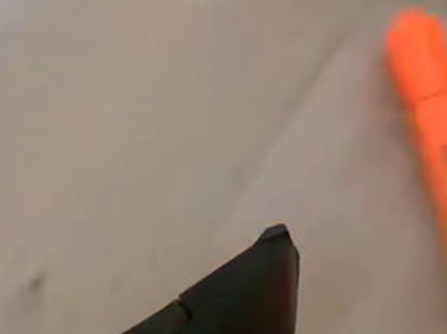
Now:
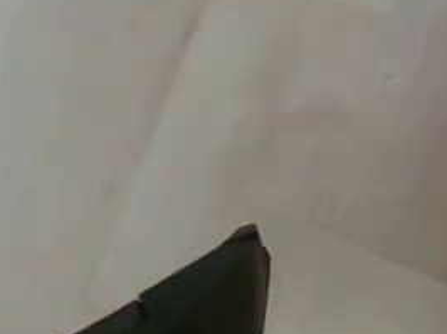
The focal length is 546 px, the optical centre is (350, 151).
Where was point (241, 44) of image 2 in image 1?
[377, 63]
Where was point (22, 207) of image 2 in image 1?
[166, 164]
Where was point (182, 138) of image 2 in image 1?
[317, 128]
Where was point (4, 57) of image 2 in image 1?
[175, 42]
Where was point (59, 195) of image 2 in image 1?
[202, 159]
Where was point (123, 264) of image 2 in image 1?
[248, 225]
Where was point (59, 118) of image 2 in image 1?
[214, 96]
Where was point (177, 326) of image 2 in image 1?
on the gripper
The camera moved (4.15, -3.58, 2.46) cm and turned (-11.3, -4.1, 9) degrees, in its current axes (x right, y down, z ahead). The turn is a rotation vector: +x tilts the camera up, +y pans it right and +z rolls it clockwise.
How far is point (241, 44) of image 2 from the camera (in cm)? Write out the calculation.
Same point in image 1: (377, 63)
Lens distortion: small
With the camera's turn undone = (377, 63) rotated by (11.3, 4.1, -9) degrees = (395, -60)
Disparity in x = 395 - 241 = 154 px
Pixels from centre = 395 - 350 = 45 px
Depth = (focal length * move right - pixels from centre * move ahead) / disparity = (546 * 4.15 - 45 * 2.46) / 154 = (2265.9 - 110.7) / 154 = 2155.2 / 154 = 14.0 cm
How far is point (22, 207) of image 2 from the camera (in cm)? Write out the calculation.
Same point in image 1: (166, 164)
Lens distortion: small
With the camera's turn undone = (166, 164) rotated by (11.3, 4.1, -9) degrees = (203, 82)
Disparity in x = 203 - 22 = 181 px
Pixels from centre = 203 - 350 = -147 px
Depth = (focal length * move right - pixels from centre * move ahead) / disparity = (546 * 4.15 - (-147) * 2.46) / 181 = (2265.9 - (-361.62)) / 181 = 2627.52 / 181 = 14.5 cm
